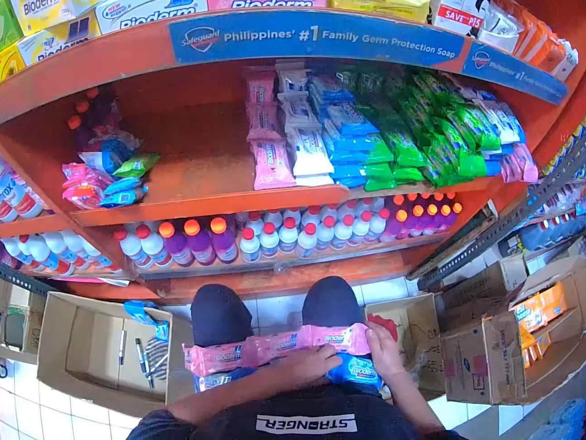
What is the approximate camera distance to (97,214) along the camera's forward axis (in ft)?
1.25

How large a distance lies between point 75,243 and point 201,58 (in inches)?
21.36

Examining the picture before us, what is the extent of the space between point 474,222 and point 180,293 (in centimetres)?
95.9

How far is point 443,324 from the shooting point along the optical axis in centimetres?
76.6

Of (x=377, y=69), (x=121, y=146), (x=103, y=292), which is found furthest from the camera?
(x=103, y=292)

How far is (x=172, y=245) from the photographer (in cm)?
56.0

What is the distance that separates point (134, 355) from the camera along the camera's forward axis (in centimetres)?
79.2

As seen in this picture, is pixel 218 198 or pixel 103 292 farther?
pixel 103 292

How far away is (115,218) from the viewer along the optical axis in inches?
15.73

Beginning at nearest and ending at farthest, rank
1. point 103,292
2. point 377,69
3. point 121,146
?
1. point 121,146
2. point 377,69
3. point 103,292

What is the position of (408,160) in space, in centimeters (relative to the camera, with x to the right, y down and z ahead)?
(20.0, -10.0, 43.6)

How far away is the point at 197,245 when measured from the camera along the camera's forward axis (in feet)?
1.89

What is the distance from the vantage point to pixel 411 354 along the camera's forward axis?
0.87 m

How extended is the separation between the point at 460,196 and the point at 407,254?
1.180 ft

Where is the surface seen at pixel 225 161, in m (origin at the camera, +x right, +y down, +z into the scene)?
(-0.119, -0.103, 0.472)

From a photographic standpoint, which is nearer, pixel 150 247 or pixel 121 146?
pixel 121 146

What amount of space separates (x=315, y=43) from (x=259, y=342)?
0.48m

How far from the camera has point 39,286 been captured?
572 millimetres

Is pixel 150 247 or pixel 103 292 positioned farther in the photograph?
pixel 103 292

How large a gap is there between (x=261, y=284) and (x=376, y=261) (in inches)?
16.76

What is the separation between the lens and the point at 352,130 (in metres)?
0.41

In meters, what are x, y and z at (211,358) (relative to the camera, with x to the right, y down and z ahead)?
(-0.143, 0.255, 0.444)

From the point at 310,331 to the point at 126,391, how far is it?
0.78m
